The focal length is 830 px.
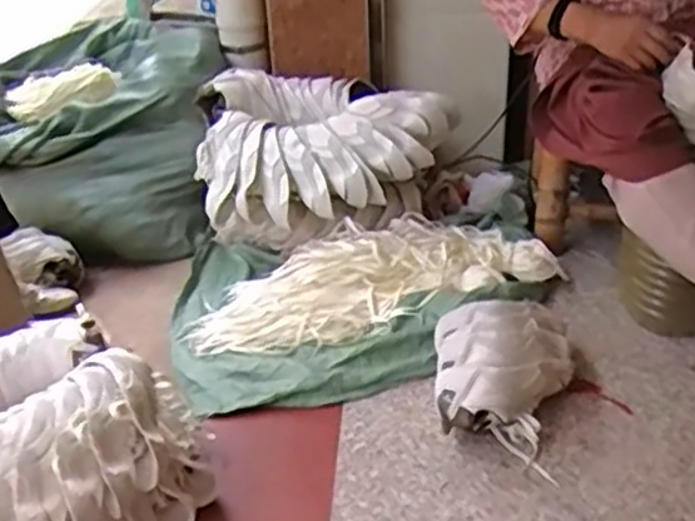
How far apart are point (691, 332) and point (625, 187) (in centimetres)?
30.6

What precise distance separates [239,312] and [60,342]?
39.0 centimetres

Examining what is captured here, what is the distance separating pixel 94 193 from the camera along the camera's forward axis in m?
1.87

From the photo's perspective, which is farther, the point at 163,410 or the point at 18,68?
the point at 18,68

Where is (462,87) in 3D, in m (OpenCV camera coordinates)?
(0.252, -0.379, 1.818)

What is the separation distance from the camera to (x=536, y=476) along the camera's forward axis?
116.7 centimetres

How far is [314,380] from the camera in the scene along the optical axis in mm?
1344

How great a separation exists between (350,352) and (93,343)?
16.98 inches

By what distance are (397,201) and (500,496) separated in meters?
0.64

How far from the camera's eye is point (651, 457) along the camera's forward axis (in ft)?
3.88

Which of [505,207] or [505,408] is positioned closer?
[505,408]

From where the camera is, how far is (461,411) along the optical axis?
3.800 feet

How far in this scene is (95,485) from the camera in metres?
1.01

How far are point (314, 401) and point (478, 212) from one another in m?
0.56

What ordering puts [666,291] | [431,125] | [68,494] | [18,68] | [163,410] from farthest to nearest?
[18,68]
[431,125]
[666,291]
[163,410]
[68,494]

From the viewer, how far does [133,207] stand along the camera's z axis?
6.152ft

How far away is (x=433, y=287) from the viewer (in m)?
1.49

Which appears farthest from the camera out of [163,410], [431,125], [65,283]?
[65,283]

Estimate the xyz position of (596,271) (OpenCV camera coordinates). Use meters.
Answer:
(0.472, 0.020, 1.574)

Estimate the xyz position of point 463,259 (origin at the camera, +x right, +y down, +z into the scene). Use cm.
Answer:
(21.5, -0.1, 153.2)

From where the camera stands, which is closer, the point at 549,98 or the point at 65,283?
the point at 549,98

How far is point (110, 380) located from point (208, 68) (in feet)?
2.94

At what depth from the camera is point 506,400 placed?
1.18 metres
